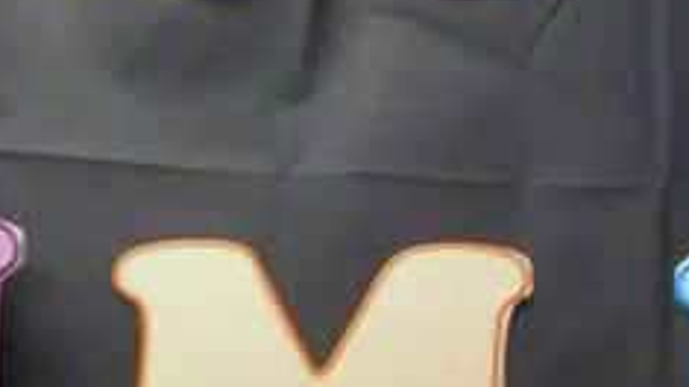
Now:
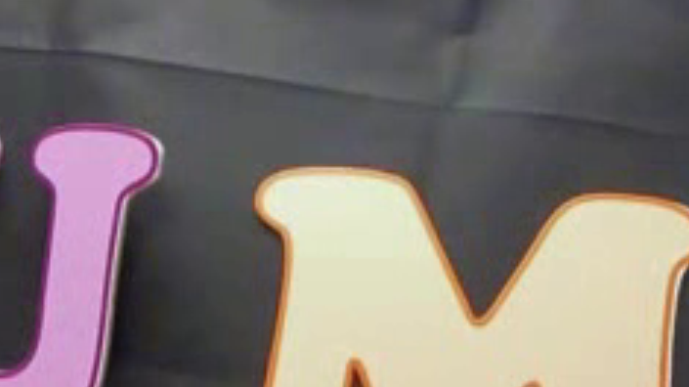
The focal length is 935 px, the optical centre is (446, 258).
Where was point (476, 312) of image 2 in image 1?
[317, 364]
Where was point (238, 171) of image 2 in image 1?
[97, 249]
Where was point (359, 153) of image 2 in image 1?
[204, 224]
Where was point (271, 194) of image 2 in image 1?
[126, 269]
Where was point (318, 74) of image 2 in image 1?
[165, 152]
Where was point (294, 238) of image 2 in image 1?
[149, 308]
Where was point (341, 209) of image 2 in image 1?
[189, 278]
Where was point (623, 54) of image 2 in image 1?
[447, 108]
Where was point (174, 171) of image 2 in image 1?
[39, 254]
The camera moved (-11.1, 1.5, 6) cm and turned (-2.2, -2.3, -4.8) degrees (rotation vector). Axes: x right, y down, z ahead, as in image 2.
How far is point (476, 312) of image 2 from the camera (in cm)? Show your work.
Same point in image 1: (317, 364)
Lens distortion: too large to triangulate
Estimated depth ≈ 74.4 cm
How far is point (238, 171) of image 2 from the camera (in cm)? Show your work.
Same point in image 1: (97, 249)
Lens distortion: too large to triangulate
Estimated depth ≈ 77.8 cm
